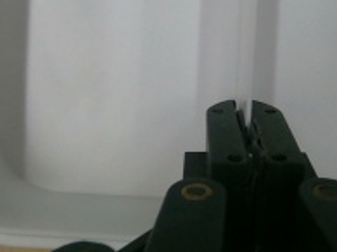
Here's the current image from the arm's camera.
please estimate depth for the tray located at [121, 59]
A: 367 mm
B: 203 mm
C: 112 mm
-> B
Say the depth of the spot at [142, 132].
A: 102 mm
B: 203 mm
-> B
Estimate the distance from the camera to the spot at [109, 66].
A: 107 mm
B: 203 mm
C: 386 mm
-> B
